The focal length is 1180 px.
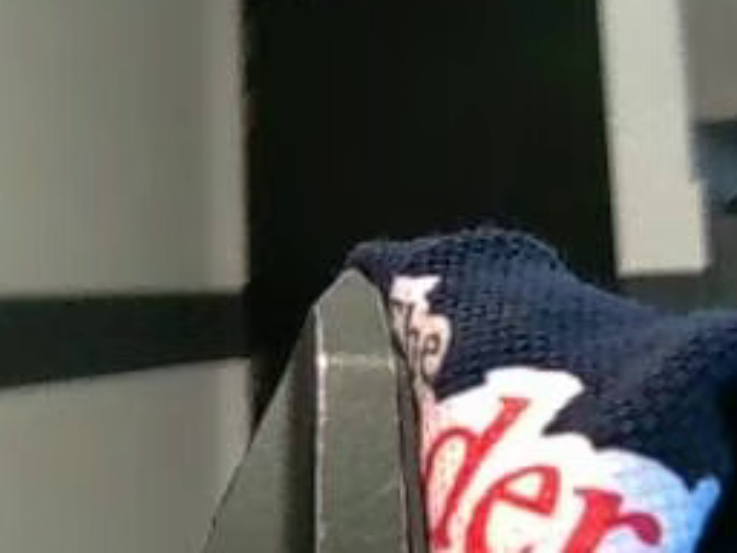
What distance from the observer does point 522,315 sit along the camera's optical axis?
0.087 metres

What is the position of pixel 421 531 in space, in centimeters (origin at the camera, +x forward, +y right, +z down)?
(7.3, 0.3, 1.5)

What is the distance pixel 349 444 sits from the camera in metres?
0.077

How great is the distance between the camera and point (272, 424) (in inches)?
3.19

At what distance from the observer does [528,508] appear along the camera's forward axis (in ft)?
0.234

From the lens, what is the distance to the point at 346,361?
8.5cm

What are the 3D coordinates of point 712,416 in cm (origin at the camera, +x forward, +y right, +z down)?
(7.4, 2.1, 0.8)

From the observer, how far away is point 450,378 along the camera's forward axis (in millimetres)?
83

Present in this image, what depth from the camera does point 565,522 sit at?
70 millimetres

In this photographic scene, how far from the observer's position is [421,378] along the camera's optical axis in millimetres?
85

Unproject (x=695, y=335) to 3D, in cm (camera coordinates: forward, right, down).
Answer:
(7.7, 2.1, 0.4)

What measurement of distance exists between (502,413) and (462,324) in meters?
0.012

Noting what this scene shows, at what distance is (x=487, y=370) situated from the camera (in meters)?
0.082
